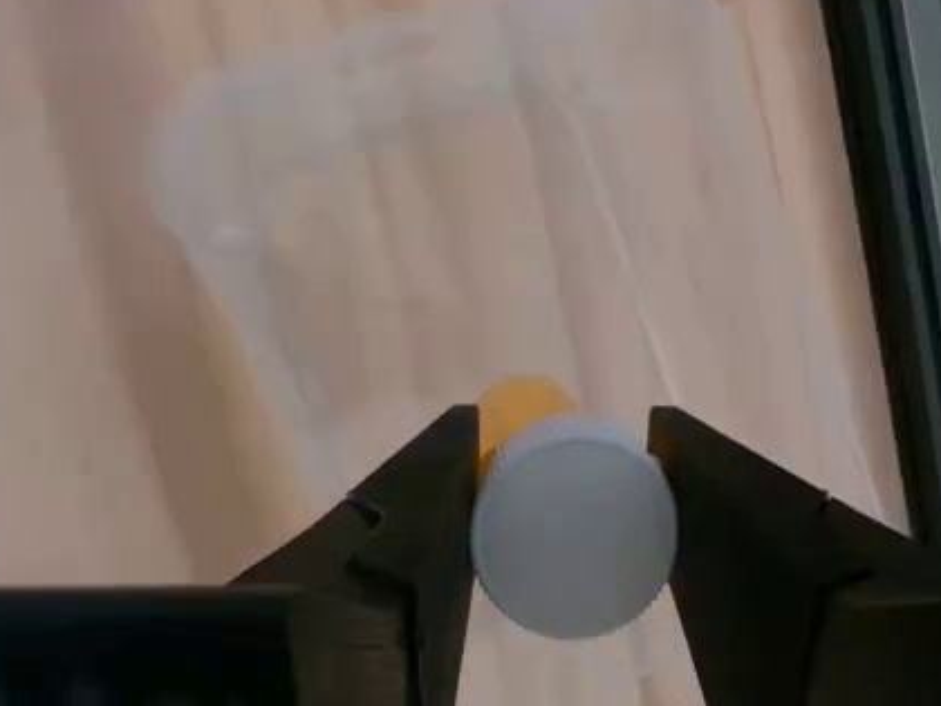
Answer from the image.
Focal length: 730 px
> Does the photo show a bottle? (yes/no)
Yes
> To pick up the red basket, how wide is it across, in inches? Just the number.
Not in view
